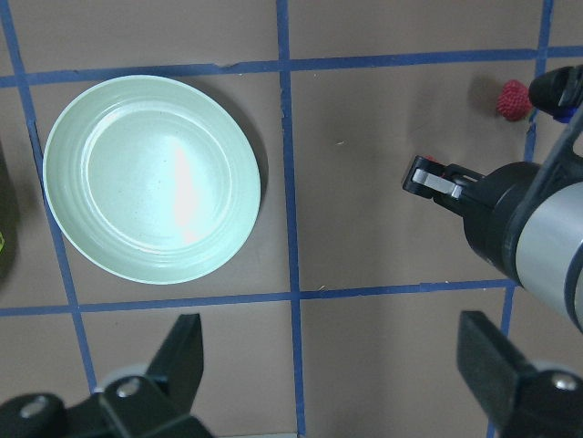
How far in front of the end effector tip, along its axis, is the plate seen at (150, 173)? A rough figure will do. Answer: 0.26 m
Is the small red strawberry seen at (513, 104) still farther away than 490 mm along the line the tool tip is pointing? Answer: no
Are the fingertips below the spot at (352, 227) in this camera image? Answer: yes
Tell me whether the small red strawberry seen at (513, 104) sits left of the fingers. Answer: no
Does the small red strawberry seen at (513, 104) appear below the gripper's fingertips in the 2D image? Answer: no
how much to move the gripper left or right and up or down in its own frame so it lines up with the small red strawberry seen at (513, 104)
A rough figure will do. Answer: right 0.18 m / up 0.09 m
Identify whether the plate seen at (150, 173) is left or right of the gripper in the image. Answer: left
